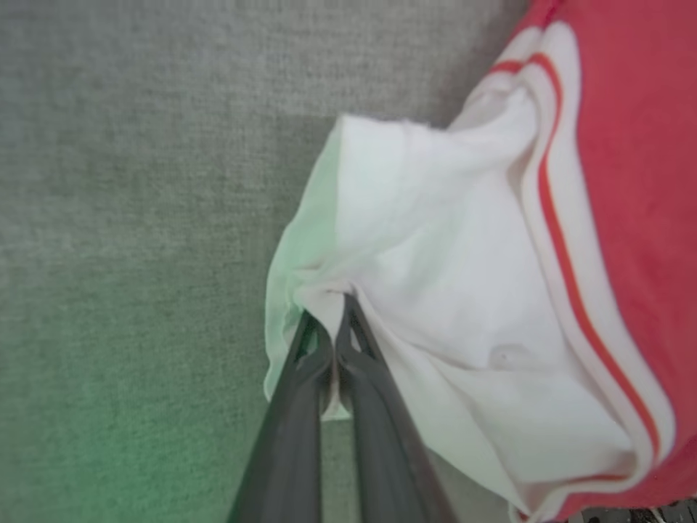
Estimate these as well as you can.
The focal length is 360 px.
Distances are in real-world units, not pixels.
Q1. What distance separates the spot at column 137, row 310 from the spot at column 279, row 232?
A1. It's about 0.036m.

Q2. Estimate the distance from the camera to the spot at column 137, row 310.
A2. Close to 0.077m.

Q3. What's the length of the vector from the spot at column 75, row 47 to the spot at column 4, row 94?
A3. Roughly 0.017m in a straight line.

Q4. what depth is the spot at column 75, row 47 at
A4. It's 0.066m away.

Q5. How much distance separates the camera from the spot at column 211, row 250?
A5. Roughly 0.078m.

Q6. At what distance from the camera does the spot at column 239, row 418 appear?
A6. Depth: 0.088m.

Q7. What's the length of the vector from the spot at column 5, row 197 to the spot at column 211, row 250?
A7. I get 0.042m.

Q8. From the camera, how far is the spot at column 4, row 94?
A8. Maybe 0.064m.

